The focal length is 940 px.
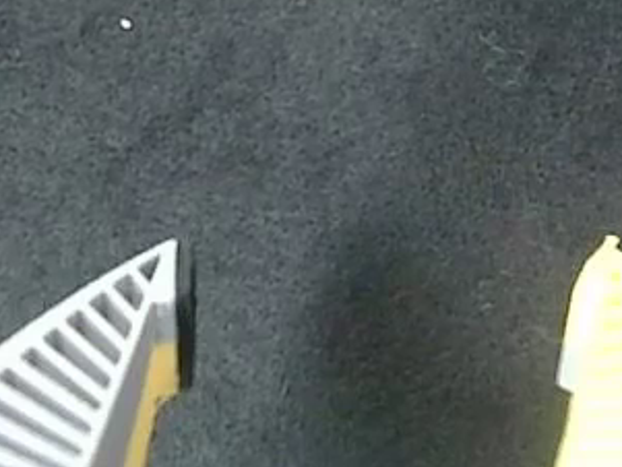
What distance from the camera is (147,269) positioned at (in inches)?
4.78

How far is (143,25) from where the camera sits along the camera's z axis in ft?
0.539

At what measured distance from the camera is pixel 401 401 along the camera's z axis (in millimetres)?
158

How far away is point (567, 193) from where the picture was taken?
16.0cm

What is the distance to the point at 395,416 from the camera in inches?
6.20

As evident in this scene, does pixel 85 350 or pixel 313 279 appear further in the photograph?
pixel 313 279

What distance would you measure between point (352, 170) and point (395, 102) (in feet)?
0.046

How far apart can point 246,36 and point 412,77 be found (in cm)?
3.0

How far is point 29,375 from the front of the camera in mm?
100

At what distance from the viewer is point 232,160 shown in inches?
6.37

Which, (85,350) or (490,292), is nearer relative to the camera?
(85,350)

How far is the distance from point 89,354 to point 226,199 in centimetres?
6.1

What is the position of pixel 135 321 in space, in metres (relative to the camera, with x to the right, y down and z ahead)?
(-0.020, 0.010, 0.110)

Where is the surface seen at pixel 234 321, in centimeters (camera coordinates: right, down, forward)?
(-1.3, 1.5, 16.0)

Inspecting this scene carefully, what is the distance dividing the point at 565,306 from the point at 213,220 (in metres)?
0.059

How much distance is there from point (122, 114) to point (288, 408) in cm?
5.7

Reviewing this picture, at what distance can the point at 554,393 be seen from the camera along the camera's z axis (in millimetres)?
157

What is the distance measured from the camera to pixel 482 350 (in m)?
0.158

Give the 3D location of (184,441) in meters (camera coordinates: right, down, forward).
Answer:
(-0.021, 0.034, 0.158)

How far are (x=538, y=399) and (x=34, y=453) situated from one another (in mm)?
91
